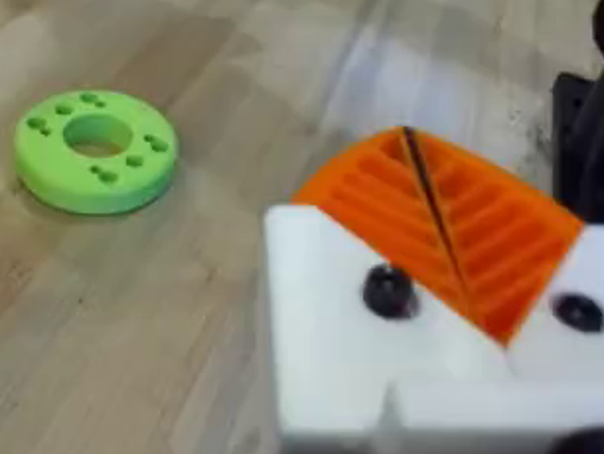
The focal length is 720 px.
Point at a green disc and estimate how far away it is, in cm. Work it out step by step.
Pixel: (93, 139)
Opposite edges: (16, 152), (176, 152)
Apparent size = 176 - 16 = 160 px
Physical size ≈ 8.6 cm
Distance from the camera = focal length × physical size / apparent size = 720 × 8.6 / 160 = 38.7 cm
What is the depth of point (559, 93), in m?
0.545
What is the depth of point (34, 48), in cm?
49.3
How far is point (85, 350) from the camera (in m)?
0.317
